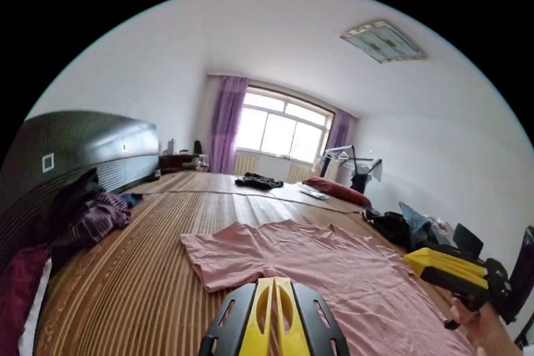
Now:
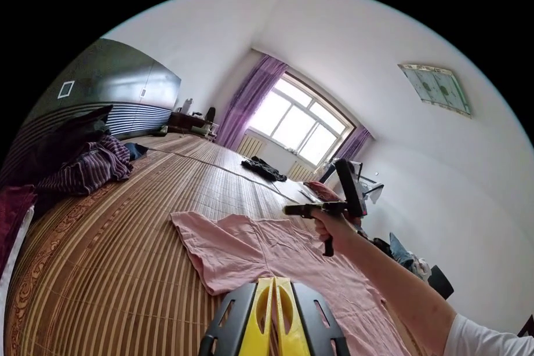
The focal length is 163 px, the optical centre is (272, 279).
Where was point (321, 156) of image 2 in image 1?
[314, 152]
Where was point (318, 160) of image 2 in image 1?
[312, 157]
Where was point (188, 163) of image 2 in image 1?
[182, 196]
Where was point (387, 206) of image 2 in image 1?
[393, 179]
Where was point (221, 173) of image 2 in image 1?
[214, 196]
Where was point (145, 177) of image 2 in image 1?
[144, 218]
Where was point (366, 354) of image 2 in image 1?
[395, 333]
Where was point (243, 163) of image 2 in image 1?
[236, 182]
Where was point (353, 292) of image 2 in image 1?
[372, 272]
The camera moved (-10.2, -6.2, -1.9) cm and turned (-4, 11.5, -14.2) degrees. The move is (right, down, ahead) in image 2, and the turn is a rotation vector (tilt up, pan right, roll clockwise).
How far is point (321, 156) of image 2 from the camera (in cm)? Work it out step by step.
Same point in image 1: (314, 152)
Lens distortion: too large to triangulate
Depth ≈ 522.8 cm
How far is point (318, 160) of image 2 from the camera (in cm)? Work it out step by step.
Same point in image 1: (312, 157)
Lens distortion: too large to triangulate
Depth ≈ 532.7 cm
